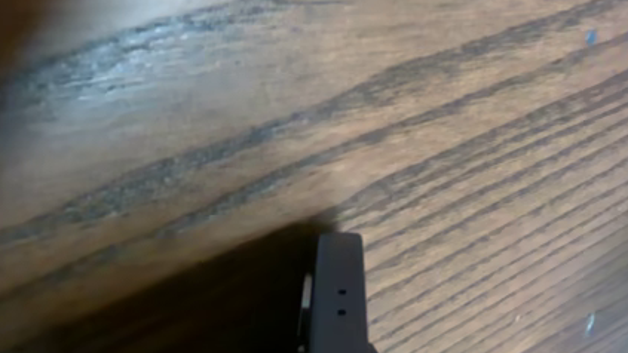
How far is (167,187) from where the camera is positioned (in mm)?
70

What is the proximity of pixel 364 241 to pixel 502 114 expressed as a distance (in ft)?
0.135

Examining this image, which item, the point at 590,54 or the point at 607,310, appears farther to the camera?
the point at 607,310

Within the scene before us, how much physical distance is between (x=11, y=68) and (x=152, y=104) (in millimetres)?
17

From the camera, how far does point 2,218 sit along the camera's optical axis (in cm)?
5.9

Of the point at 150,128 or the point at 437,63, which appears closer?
the point at 150,128

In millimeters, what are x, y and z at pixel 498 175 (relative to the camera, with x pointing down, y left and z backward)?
(0, -43, -115)

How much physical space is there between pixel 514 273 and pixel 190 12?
0.392 ft

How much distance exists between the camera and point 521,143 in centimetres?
11.5

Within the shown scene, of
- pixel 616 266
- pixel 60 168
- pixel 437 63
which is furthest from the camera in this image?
pixel 616 266

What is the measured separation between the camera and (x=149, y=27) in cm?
6.0

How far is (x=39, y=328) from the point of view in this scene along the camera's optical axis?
67 millimetres

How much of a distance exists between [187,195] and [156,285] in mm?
16

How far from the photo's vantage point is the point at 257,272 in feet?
0.281

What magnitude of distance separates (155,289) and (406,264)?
0.058 m

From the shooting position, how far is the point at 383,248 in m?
0.103

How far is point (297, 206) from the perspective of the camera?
3.34 inches

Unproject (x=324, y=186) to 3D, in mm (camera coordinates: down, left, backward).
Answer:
(2, -2, -86)

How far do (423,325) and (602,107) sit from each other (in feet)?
0.241

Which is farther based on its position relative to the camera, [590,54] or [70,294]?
[590,54]

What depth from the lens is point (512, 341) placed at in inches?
6.39

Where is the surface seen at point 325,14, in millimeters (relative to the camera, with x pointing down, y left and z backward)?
(-24, -2, -73)

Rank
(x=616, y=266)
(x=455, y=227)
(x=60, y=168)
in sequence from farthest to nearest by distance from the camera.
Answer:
(x=616, y=266), (x=455, y=227), (x=60, y=168)
